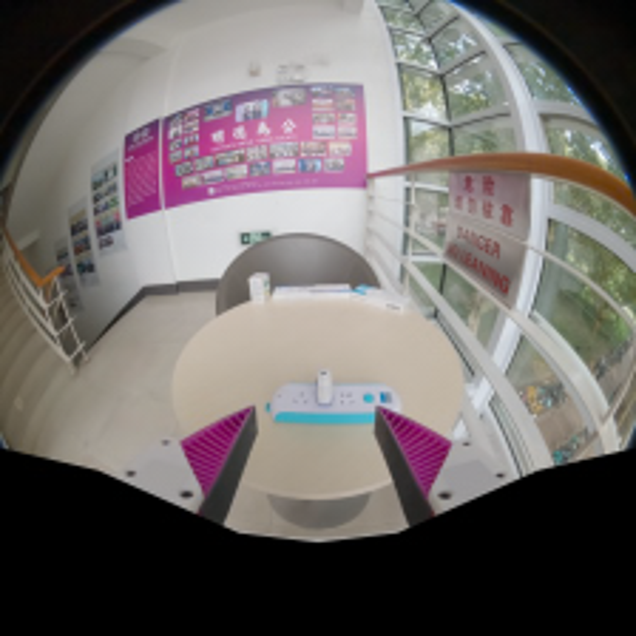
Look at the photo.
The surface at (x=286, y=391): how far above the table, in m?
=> It's 0.029 m up.
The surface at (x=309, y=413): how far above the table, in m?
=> It's 0.026 m up.
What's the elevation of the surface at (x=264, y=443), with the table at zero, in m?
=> It's 0.000 m up.
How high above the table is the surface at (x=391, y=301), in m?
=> It's 0.015 m up.
